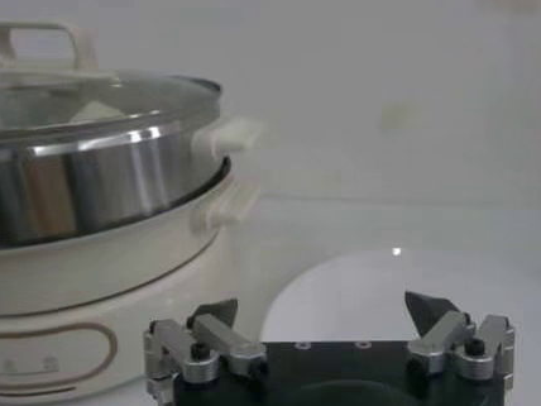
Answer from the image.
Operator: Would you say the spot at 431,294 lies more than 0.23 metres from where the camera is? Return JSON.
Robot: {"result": true}
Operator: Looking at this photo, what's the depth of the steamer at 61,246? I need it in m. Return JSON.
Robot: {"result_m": 0.283}
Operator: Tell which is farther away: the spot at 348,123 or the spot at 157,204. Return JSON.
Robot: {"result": "spot at 348,123"}
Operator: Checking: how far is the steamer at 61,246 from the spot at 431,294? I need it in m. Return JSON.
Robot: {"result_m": 0.357}
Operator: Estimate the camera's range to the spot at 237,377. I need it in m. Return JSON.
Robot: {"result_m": 0.147}
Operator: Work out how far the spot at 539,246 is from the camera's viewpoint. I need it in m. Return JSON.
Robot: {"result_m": 0.533}
